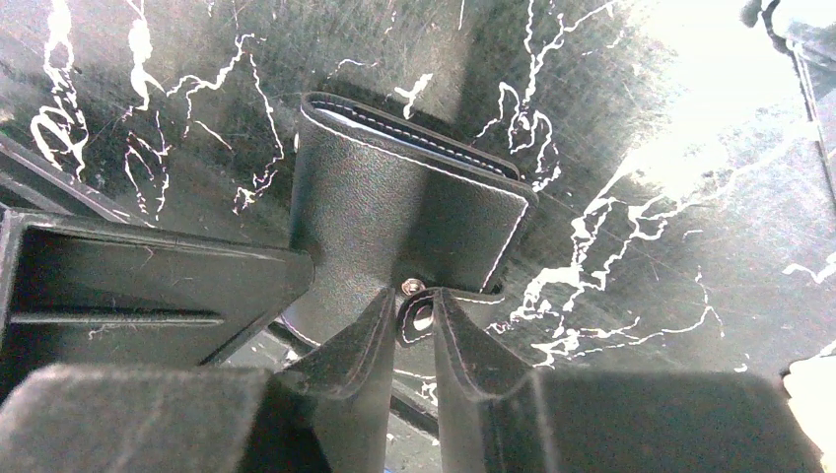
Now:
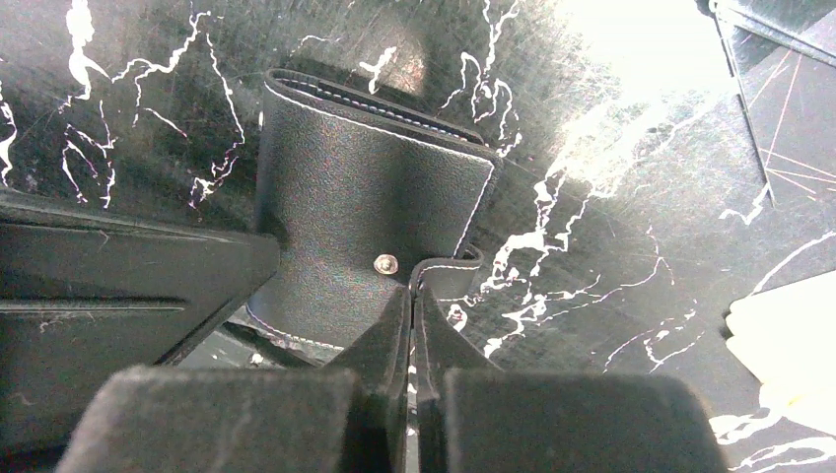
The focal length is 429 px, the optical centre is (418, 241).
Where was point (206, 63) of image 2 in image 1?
[249, 82]
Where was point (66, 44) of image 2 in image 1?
[128, 60]
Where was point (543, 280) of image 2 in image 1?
[577, 316]
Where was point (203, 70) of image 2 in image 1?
[247, 88]
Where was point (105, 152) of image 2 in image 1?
[161, 158]
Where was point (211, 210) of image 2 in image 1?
[252, 218]
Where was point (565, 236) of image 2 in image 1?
[603, 275]
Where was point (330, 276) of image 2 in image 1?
[359, 294]
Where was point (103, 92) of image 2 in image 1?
[159, 104]
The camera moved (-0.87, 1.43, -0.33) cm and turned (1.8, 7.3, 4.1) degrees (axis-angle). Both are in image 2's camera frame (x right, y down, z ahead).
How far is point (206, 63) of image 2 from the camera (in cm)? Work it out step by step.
Same point in image 1: (249, 82)
Lens distortion: small
With the camera's turn undone = (249, 82) rotated by (-1.8, -7.3, -4.1) degrees = (173, 103)
Disparity in y = 103 - 63 = 40 px
Pixels from centre = 103 - 241 = -138 px
Depth = (focal length * move down - pixels from centre * move ahead) / disparity = (429 * 1.43 - (-138) * (-0.33)) / 40 = (613.47 - 45.54) / 40 = 567.93 / 40 = 14.2 cm
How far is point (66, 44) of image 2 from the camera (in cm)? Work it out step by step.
Same point in image 1: (128, 60)
Lens distortion: small
With the camera's turn undone = (128, 60) rotated by (-1.8, -7.3, -4.1) degrees = (31, 83)
Disparity in y = 83 - 44 = 39 px
Pixels from centre = 83 - 241 = -158 px
Depth = (focal length * move down - pixels from centre * move ahead) / disparity = (429 * 1.43 - (-158) * (-0.33)) / 39 = (613.47 - 52.14) / 39 = 561.33 / 39 = 14.4 cm
